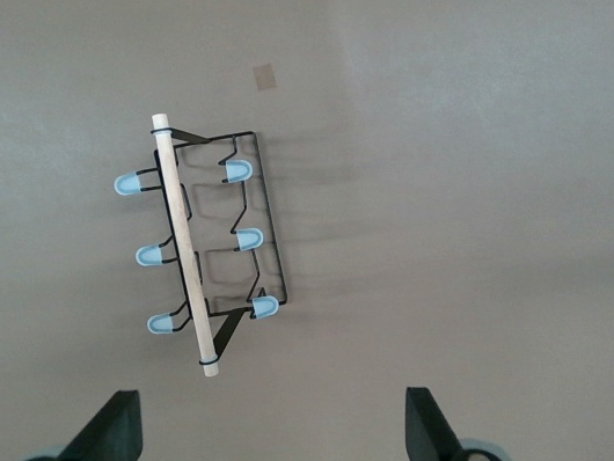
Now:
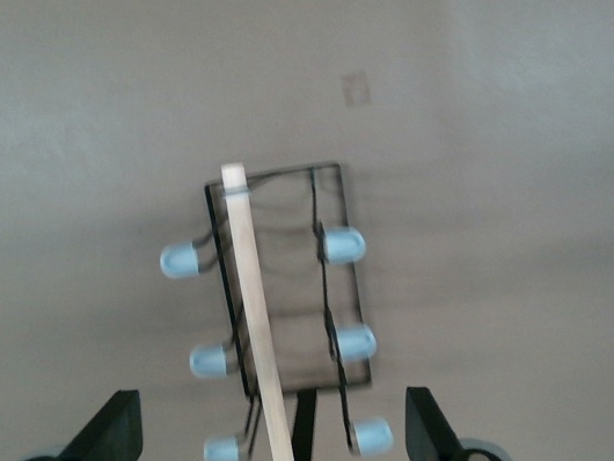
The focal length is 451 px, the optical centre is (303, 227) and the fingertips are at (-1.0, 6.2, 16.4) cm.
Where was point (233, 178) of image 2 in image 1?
[159, 122]
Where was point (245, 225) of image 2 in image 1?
[167, 152]
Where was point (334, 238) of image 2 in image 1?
[232, 164]
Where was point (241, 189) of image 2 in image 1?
[165, 128]
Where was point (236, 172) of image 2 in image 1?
[162, 118]
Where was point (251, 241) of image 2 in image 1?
[173, 163]
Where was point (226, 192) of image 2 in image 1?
[155, 131]
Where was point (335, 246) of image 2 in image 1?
[233, 170]
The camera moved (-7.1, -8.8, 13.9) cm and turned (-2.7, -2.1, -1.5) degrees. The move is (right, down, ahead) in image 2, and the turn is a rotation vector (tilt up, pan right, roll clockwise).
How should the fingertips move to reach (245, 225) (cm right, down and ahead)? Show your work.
In image 1: (167, 152)
Lens distortion: small
Without the rotation = (167, 152) rotated by (2.7, 2.1, 1.5) degrees = (186, 128)
Parallax in y = 128 − 225 = -97 px
Pixels from centre = 128 − 227 = -99 px
Depth = (focal length × move down − pixels from centre × move ahead) ÷ parallax = (451 × (-8.8) − (-99) × 13.9) ÷ (-97) = (-3968.8 − (-1376.1)) ÷ (-97) = -2592.7 ÷ (-97) = 26.7 cm
Right of the camera = (x − centre x) × depth ÷ focal length = (245 − 303) × 26.7 ÷ 451 = -3.4 cm
Down from the camera = (y − centre y) × depth ÷ focal length = (225 − 227) × 26.7 ÷ 451 = -0.1 cm
Offset = (right, down, depth) − fingertips = (-3.4, -0.1, 26.7) − (-1.0, 6.2, 16.4) = (-2.4, -6.3, 10.3) cm
Would closing now pinch that exact spot? no
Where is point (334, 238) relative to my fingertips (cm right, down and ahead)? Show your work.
In image 1: (232, 164)
Lens distortion: small
Without the rotation = (232, 164) rotated by (2.7, 2.1, 1.5) degrees = (250, 141)
Parallax in y = 141 − 238 = -97 px
Pixels from centre = 141 − 227 = -86 px
Depth = (focal length × move down − pixels from centre × move ahead) ÷ parallax = (451 × (-8.8) − (-86) × 13.9) ÷ (-97) = (-3968.8 − (-1195.4)) ÷ (-97) = -2773.4 ÷ (-97) = 28.6 cm
Right of the camera = (x − centre x) × depth ÷ focal length = (334 − 303) × 28.6 ÷ 451 = 2.0 cm
Down from the camera = (y − centre y) × depth ÷ focal length = (238 − 227) × 28.6 ÷ 451 = 0.7 cm
Offset = (right, down, depth) − fingertips = (2.0, 0.7, 28.6) − (-1.0, 6.2, 16.4) = (3.0, -5.5, 12.2) cm
Would closing now pinch that exact spot? no
